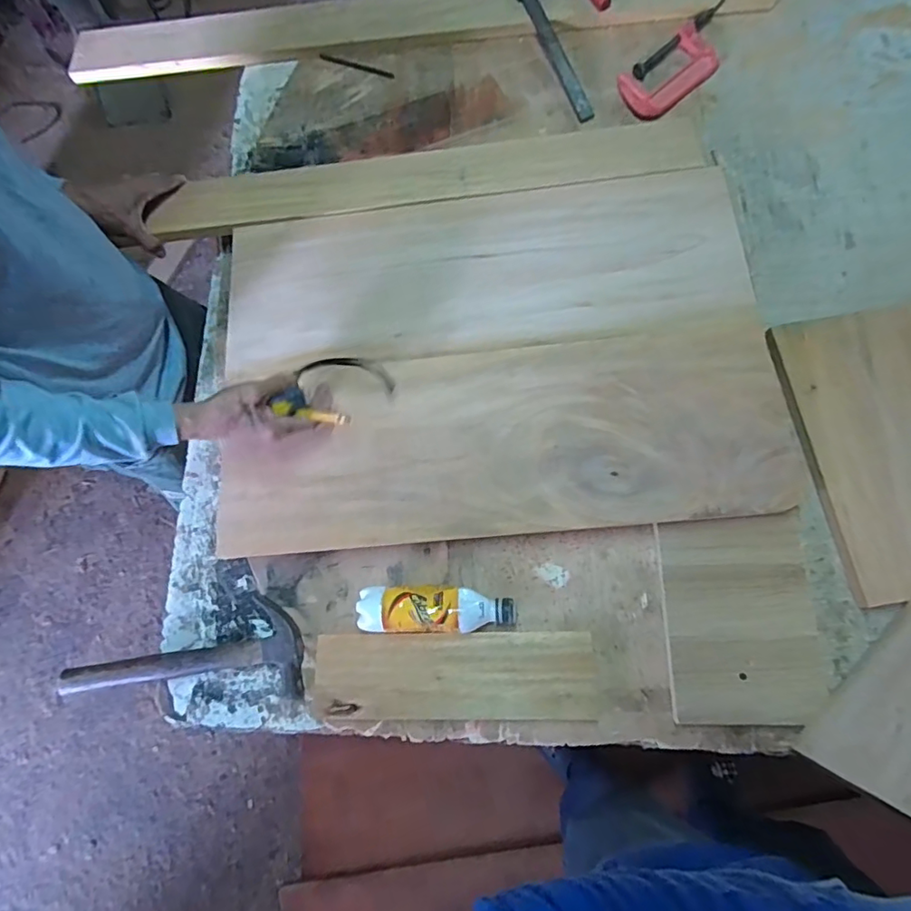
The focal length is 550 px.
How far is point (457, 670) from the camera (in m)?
0.655
